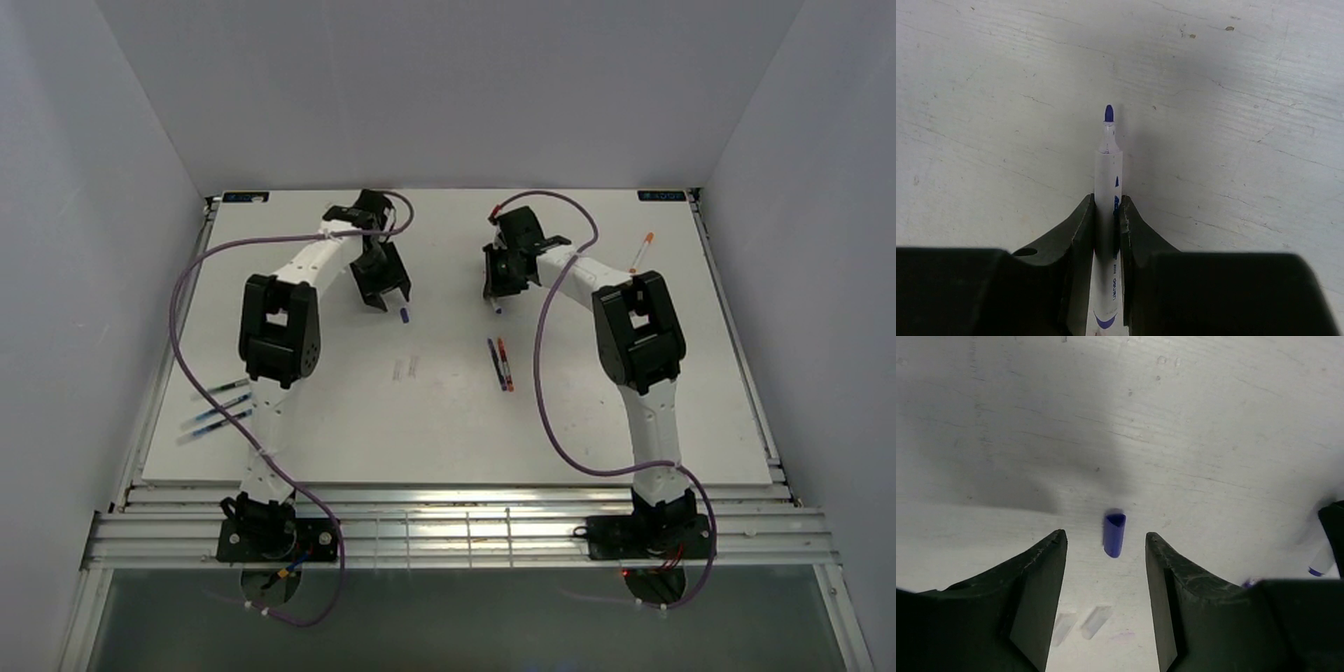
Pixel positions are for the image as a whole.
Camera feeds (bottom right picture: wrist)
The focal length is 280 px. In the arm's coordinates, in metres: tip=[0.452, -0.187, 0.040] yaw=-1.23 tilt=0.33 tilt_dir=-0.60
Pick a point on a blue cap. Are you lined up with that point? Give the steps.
Blue cap: pixel (1114, 535)
Where the gripper would land: (1095, 510)
Error right in the image ≈ 0.010 m
Error up in the image ≈ -0.015 m
Image right, in the arm's axes = (cos(yaw), sin(yaw)) = (cos(-1.23), sin(-1.23)) = (0.334, -0.942)
Image up, in the arm's axes = (-sin(yaw), cos(yaw)) = (0.942, 0.334)
Move = error right · image right + error up · image up = 0.010 · (0.334, -0.942) + (-0.015) · (0.942, 0.334) = (-0.011, -0.014) m
New position = tip + move = (0.452, -0.187) + (-0.011, -0.014) = (0.441, -0.201) m
Distance to move = √((-0.011)² + (-0.014)²) = 0.018 m
Lined up (within 0.02 m)? 0.018 < 0.02, so yes
